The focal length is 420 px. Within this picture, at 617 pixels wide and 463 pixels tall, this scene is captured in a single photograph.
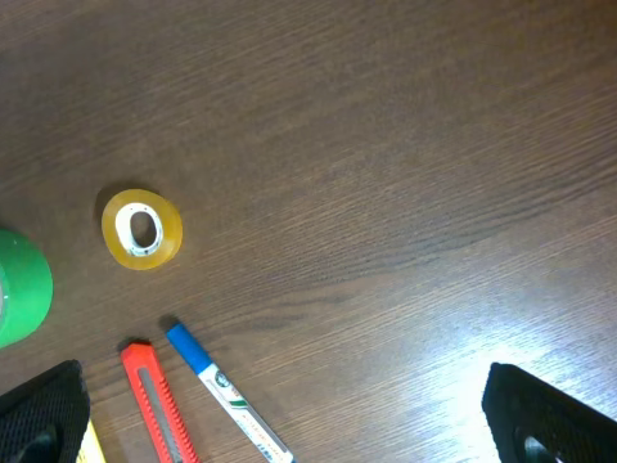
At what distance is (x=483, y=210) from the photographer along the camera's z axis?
12.58 inches

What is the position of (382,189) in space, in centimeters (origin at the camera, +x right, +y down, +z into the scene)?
(5.5, -3.1, 31.5)

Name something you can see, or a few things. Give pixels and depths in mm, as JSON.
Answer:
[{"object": "blue pen", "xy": [224, 385], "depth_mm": 300}, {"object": "yellow tape roll", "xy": [140, 230], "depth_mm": 306}]

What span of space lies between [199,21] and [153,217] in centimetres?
15.2

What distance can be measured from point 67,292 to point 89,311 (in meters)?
0.02

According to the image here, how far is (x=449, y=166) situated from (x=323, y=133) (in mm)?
98

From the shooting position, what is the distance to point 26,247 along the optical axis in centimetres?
29.1

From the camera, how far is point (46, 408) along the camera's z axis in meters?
0.08

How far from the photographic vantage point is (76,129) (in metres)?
0.30

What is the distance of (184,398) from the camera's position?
31.0 cm

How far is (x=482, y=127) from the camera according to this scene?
1.046 feet

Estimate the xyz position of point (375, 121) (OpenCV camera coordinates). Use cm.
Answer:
(5.0, -8.2, 31.5)

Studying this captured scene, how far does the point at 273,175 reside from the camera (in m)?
0.31

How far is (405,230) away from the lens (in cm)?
31.7

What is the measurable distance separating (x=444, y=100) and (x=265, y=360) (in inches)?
9.33
